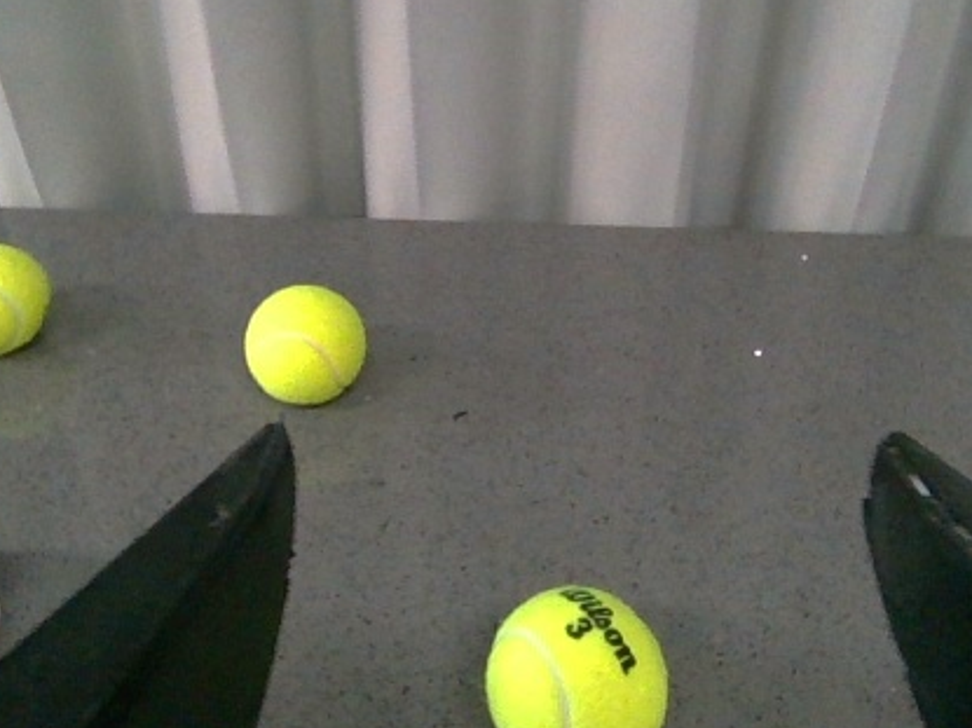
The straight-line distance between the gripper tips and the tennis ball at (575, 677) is 25.2 centimeters.
